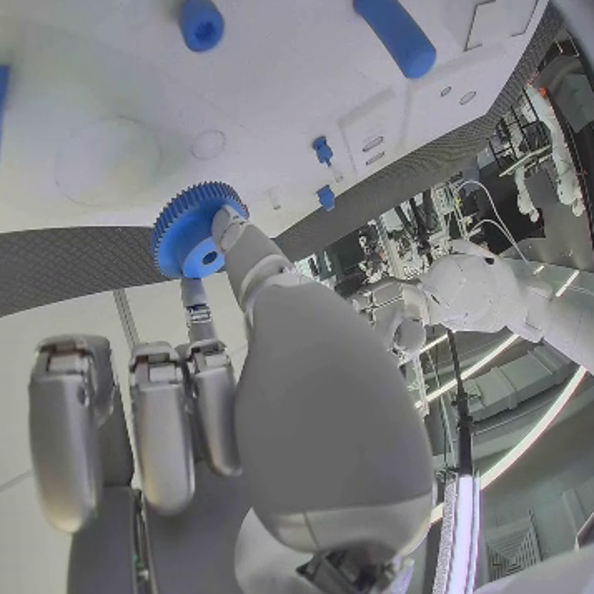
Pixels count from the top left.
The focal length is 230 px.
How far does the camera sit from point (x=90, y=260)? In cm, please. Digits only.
15.7
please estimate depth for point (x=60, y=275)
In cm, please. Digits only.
13.8
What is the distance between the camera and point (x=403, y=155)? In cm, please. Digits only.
29.1
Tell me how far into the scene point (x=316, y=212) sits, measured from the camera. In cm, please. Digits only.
38.7
